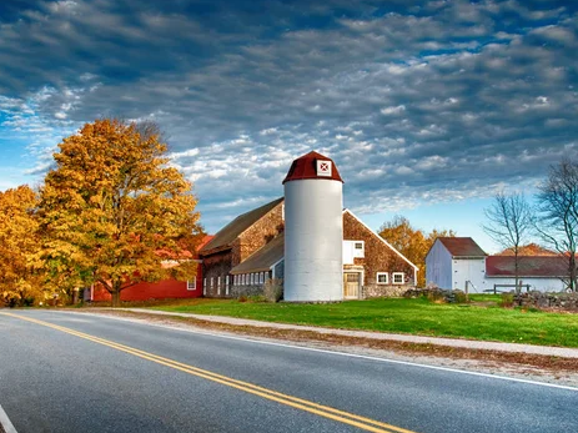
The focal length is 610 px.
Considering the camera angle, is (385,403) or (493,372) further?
(493,372)

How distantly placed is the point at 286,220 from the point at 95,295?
26.5m

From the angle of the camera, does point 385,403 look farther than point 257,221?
No

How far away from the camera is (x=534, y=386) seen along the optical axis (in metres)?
9.87

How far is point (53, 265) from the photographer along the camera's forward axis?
140ft

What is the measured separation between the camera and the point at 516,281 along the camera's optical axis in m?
63.4

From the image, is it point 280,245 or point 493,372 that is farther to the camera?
point 280,245

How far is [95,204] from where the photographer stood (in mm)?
44369

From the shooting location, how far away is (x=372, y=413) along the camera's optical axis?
25.9 feet

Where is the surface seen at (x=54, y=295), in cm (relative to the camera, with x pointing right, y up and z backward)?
(-1806, -606, -4742)

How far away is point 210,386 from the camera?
1001 cm

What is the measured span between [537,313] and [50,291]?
34494mm

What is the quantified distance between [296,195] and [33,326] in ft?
64.7

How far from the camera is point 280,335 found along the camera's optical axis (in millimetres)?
19694

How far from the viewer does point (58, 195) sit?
142ft

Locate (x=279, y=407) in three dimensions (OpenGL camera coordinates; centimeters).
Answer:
(-14, -261, -835)

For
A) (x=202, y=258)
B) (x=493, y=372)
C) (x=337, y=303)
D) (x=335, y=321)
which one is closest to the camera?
(x=493, y=372)

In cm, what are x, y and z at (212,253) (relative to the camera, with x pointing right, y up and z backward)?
(-757, -373, -6114)

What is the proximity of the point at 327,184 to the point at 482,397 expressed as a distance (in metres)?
30.6

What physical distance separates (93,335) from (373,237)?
31577 millimetres

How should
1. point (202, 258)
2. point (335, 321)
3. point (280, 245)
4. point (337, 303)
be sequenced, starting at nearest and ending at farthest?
point (335, 321), point (337, 303), point (280, 245), point (202, 258)

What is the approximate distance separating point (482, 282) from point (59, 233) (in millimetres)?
43861

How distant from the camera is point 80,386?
10.3m
